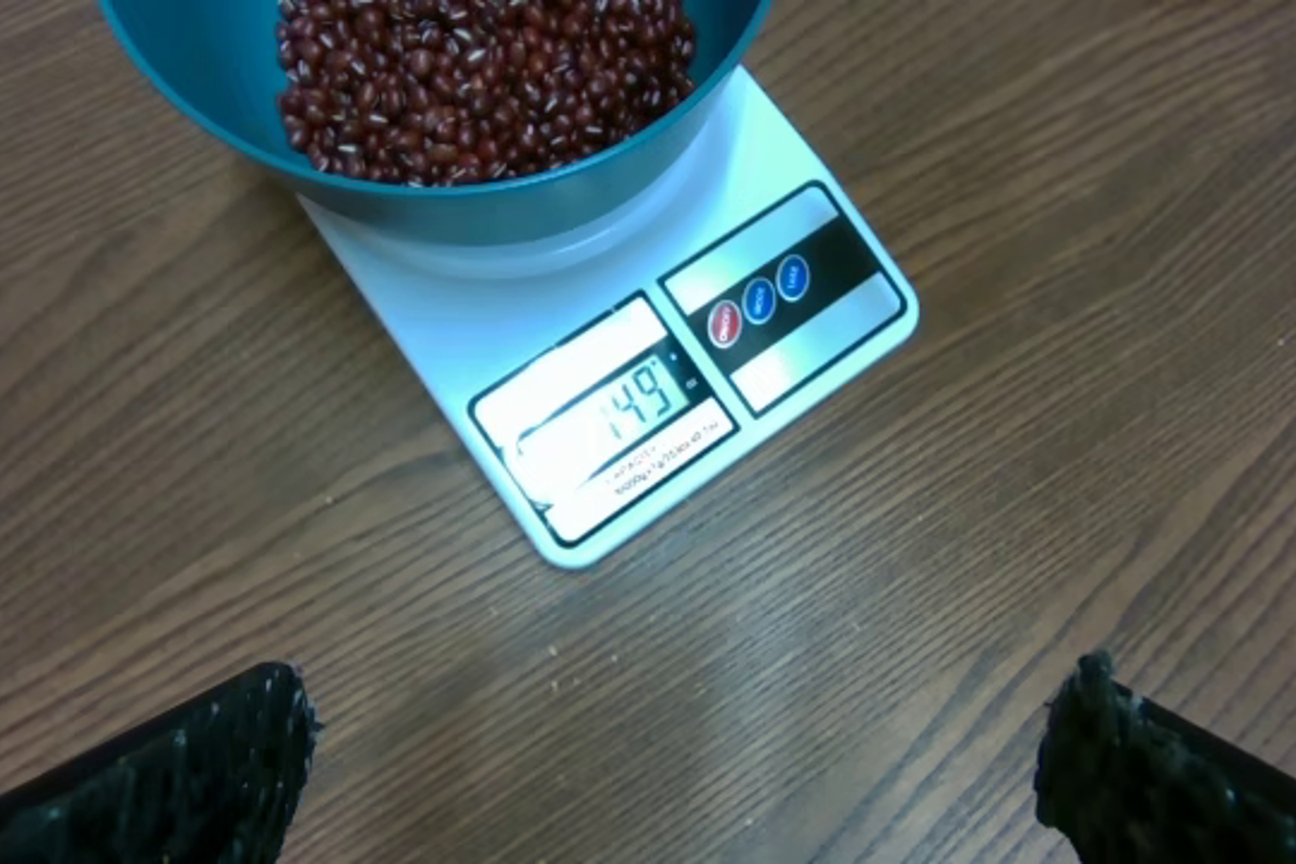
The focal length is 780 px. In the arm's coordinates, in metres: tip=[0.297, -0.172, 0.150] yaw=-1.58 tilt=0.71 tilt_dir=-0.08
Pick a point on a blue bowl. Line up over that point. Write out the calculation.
Blue bowl: at (200, 44)
Where the gripper would land: (655, 665)
Offset right in the picture ~ -0.125 m
Offset up in the picture ~ 0.159 m
Picture right, in the arm's axes = (cos(yaw), sin(yaw)) = (cos(-1.58), sin(-1.58)) = (-0.009, -1.000)
Picture up, in the arm's axes = (-sin(yaw), cos(yaw)) = (1.000, -0.009)
Move = offset right * picture right + offset up * picture up = -0.125 * (-0.009, -1.000) + 0.159 * (1.000, -0.009) = (0.160, 0.124) m
New position = tip + move = (0.297, -0.172) + (0.160, 0.124) = (0.457, -0.048) m
Length of the move = sqrt(0.160**2 + 0.124**2) = 0.202 m
Lined up before moving (within 0.02 m)? 0.202 >= 0.02, so no
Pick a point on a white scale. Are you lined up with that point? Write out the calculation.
White scale: at (622, 346)
Where the gripper would land: (655, 665)
Offset right in the picture ~ -0.013 m
Offset up in the picture ~ 0.098 m
Picture right, in the arm's axes = (cos(yaw), sin(yaw)) = (cos(-1.58), sin(-1.58)) = (-0.009, -1.000)
Picture up, in the arm's axes = (-sin(yaw), cos(yaw)) = (1.000, -0.009)
Move = offset right * picture right + offset up * picture up = -0.013 * (-0.009, -1.000) + 0.098 * (1.000, -0.009) = (0.098, 0.012) m
New position = tip + move = (0.297, -0.172) + (0.098, 0.012) = (0.395, -0.160) m
Length of the move = sqrt(0.098**2 + 0.012**2) = 0.099 m
Lined up (within 0.02 m)? 0.099 >= 0.02, so no
